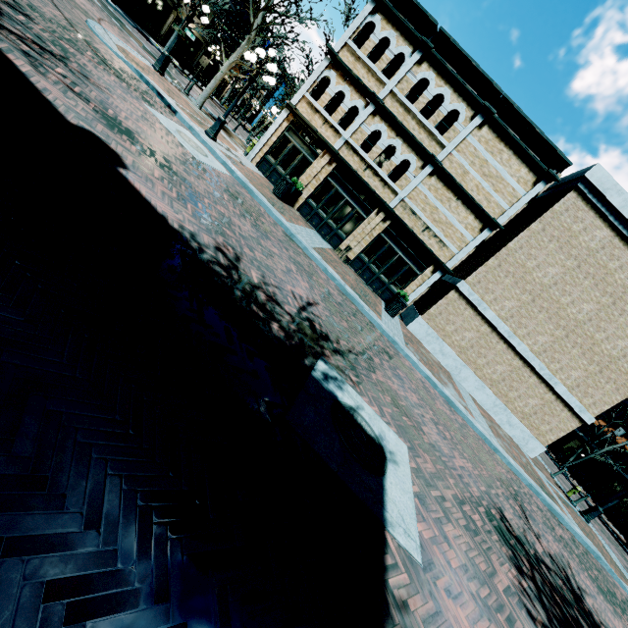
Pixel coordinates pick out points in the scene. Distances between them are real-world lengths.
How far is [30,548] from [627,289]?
1990 centimetres

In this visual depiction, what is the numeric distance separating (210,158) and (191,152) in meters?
1.42

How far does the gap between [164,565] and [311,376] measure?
2.89 m

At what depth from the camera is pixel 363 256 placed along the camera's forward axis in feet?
53.3

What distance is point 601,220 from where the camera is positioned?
13.7m

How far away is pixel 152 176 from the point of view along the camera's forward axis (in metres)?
5.27

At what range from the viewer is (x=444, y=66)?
44.8ft

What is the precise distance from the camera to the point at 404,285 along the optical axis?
16125 mm

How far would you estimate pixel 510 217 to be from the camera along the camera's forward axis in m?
14.6

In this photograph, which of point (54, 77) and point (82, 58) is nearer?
point (54, 77)

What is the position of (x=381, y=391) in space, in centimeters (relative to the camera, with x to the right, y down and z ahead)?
(133, 153, 622)

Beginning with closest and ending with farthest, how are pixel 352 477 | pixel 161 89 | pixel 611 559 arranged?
1. pixel 352 477
2. pixel 161 89
3. pixel 611 559

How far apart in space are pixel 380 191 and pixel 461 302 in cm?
678

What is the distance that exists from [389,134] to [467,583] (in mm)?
16130

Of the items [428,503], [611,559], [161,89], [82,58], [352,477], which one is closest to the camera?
[352,477]

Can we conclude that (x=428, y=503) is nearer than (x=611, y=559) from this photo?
Yes

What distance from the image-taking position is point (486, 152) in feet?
46.2

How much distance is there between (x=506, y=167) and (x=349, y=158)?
23.2 ft

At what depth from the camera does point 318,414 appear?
3783mm

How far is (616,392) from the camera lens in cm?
1489

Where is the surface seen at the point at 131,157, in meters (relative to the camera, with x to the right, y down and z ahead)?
(-2.99, -2.57, 5.16)

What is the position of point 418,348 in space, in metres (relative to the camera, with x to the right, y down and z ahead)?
(4.58, 1.53, 13.76)

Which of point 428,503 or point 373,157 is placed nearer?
point 428,503
